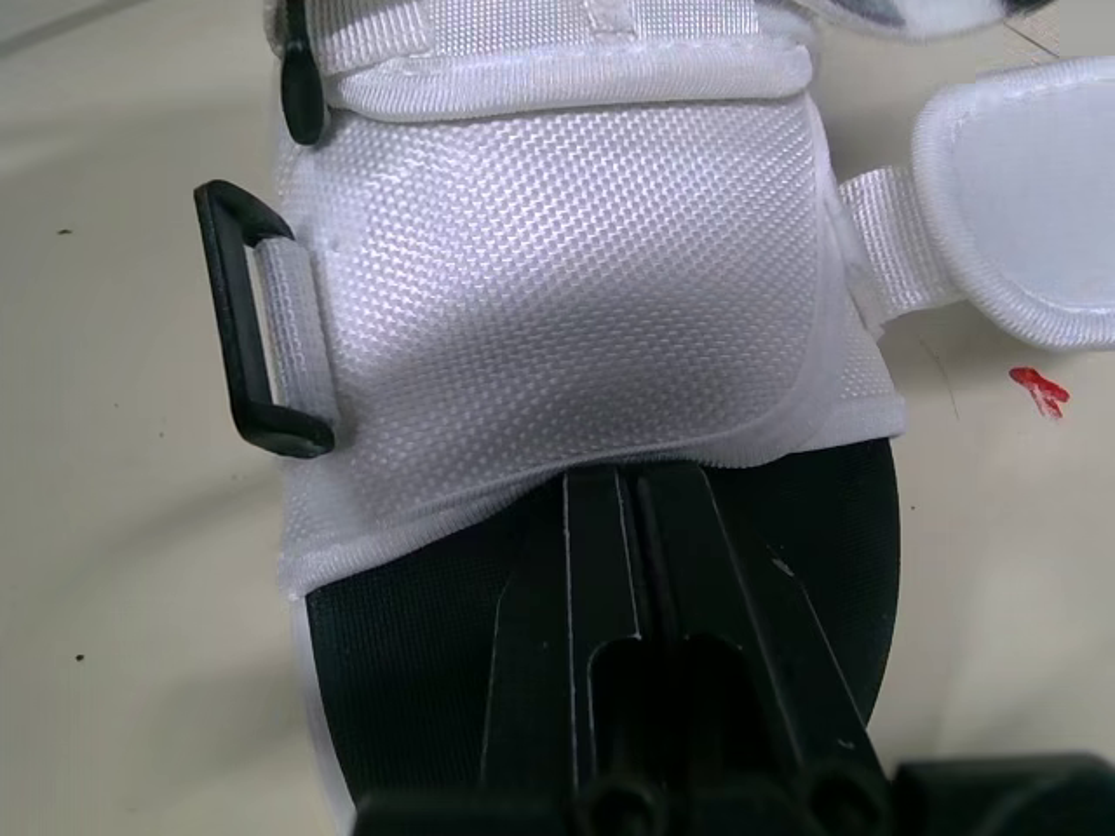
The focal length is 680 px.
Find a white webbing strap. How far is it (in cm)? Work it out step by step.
Pixel: (908, 279)
Edges: (858, 178), (914, 310)
Size in the image = √((914 − 858)² + (310 − 178)²) = 143 px
Real size ≈ 2.1 cm
Distance from the camera = focal length × real size ÷ size in the image = 680 × 2.1 ÷ 143 = 10.0 cm
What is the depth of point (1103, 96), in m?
0.09
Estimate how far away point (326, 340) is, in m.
0.09
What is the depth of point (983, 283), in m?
0.09
